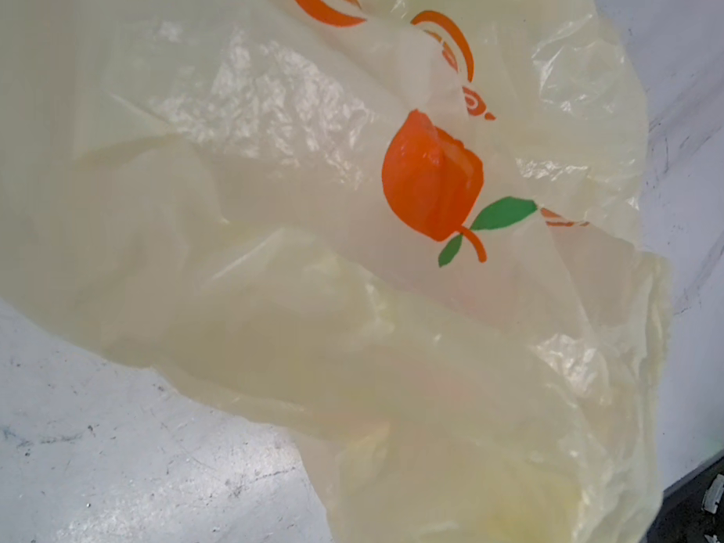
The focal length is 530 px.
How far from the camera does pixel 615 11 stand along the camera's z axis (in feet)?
1.19

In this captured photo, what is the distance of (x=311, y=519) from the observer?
0.943 ft

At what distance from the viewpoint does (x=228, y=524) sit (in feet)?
0.87

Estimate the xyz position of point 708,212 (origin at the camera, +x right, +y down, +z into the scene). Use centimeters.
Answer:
(29.5, -4.6, 44.2)

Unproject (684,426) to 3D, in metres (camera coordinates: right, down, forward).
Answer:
(0.287, 0.129, 0.456)

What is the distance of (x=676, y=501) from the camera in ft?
1.49

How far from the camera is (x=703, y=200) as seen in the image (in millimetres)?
436

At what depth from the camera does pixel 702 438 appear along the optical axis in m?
0.47

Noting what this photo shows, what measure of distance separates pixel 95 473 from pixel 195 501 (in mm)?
48

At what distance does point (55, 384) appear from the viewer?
0.22 m

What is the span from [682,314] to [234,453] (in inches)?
14.97

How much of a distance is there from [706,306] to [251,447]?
40.8 cm

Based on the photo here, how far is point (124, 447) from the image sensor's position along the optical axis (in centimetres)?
23.9

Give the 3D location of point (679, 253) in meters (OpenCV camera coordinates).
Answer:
(0.262, -0.013, 0.427)

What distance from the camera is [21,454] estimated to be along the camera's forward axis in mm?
220
